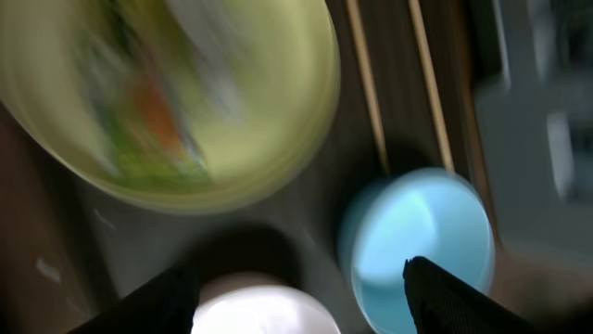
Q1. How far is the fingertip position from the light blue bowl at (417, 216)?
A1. 7.2 inches

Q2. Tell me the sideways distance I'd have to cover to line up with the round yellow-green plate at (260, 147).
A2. Left by 1.0 inches

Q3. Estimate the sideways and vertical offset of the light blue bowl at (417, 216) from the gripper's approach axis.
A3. Right by 3.9 inches, down by 2.9 inches

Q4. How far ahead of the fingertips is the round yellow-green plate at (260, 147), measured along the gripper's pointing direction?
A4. 4.8 inches

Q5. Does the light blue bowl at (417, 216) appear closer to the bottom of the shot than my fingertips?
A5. No

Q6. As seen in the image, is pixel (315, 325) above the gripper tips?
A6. No

